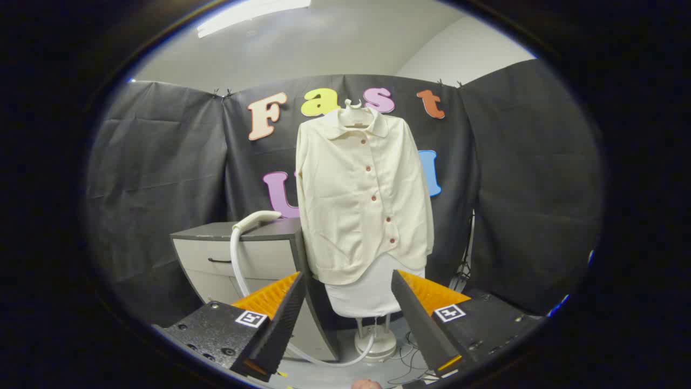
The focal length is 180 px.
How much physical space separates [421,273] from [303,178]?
52.2cm

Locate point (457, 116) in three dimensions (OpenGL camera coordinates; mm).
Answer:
(718, 650, -881)

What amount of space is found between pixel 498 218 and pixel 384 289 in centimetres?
90.5

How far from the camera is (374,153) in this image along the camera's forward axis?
0.53 meters

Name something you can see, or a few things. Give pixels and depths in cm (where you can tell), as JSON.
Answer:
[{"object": "white panel", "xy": [367, 297], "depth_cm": 49.7}, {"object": "grey cabinet", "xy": [268, 257], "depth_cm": 42.9}, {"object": "white hanger", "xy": [354, 111]}, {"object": "shirt", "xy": [361, 194], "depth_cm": 51.6}]

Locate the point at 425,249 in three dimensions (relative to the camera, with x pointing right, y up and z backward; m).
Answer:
(0.252, -0.180, -0.528)

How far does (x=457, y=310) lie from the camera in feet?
0.21

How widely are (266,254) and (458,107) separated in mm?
1403

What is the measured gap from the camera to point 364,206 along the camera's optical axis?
51.4cm

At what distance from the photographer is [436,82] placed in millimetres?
977

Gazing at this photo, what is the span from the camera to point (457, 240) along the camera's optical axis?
1023 millimetres

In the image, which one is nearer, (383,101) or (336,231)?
(336,231)

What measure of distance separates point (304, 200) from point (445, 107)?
113.5cm

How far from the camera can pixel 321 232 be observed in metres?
0.49

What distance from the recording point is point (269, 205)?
0.93 m

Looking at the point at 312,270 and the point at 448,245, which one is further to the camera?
the point at 448,245

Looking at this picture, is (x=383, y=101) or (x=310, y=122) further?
(x=383, y=101)

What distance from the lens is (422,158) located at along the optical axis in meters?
0.93
